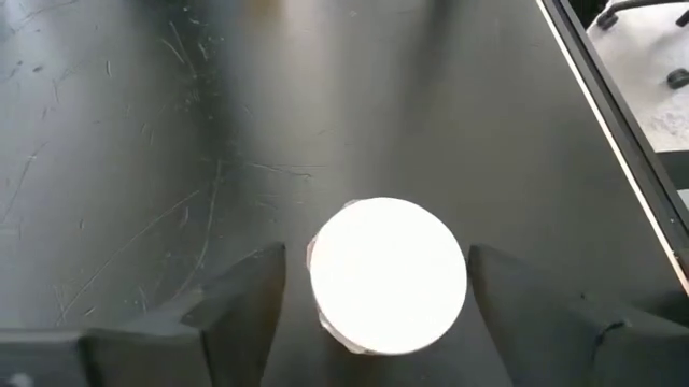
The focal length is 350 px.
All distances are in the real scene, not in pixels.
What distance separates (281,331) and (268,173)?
0.256ft

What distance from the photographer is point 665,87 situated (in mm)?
1391

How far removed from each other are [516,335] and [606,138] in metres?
0.177

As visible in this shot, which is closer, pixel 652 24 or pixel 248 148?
pixel 248 148

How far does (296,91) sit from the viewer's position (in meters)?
0.205

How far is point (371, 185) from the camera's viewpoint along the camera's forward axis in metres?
0.181

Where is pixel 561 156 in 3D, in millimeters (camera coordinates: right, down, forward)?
(120, -23, 195)

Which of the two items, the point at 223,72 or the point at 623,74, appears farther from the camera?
the point at 623,74

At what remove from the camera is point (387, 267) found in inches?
3.97

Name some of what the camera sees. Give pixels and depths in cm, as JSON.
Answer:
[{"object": "white cap", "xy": [388, 273], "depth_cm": 10.0}]

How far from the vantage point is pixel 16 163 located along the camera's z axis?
177mm

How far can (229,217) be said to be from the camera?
0.170 metres

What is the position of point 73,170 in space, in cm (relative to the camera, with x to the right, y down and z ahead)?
(-14.0, -1.4, 17.7)

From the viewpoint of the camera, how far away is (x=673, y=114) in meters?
1.332

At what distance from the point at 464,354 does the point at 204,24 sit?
0.242m

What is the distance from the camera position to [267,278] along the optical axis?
85mm

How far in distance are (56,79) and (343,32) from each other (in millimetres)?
174

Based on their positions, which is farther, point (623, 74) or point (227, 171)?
point (623, 74)
